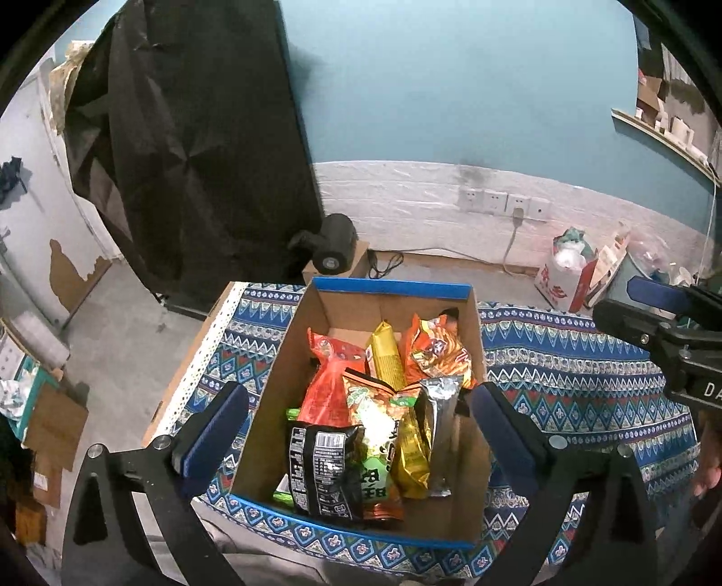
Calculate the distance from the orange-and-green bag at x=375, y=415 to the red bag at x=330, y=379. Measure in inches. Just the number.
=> 2.9
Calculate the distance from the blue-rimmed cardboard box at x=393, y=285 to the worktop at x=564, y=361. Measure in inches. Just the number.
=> 12.1
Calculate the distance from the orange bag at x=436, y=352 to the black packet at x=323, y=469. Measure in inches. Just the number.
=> 6.3
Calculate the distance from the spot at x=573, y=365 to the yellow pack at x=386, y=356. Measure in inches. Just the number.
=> 12.4
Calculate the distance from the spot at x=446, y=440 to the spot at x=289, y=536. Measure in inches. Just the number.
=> 8.8
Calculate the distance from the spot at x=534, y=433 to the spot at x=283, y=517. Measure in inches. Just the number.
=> 8.4
